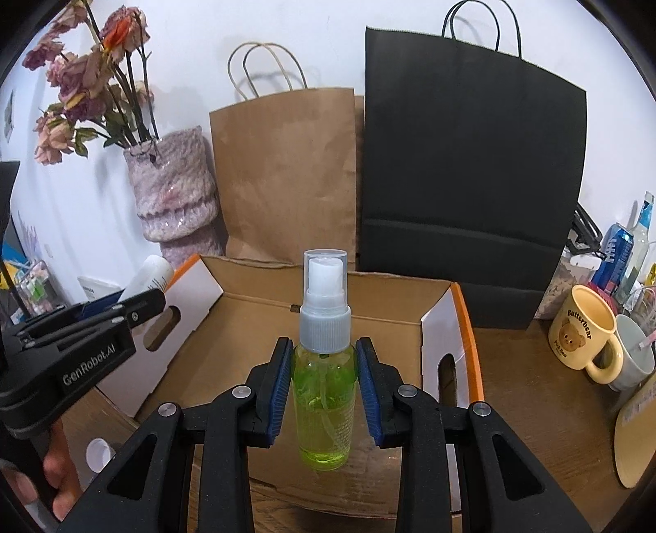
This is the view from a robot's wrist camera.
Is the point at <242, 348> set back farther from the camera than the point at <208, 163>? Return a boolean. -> false
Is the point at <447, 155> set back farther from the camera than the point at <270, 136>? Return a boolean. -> false
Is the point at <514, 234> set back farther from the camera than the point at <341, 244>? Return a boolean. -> false
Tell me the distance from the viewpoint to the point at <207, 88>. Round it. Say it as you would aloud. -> twenty-seven centimetres
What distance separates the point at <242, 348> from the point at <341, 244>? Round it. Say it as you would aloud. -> seventeen centimetres
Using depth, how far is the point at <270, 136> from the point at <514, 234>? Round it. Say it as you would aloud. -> thirty centimetres
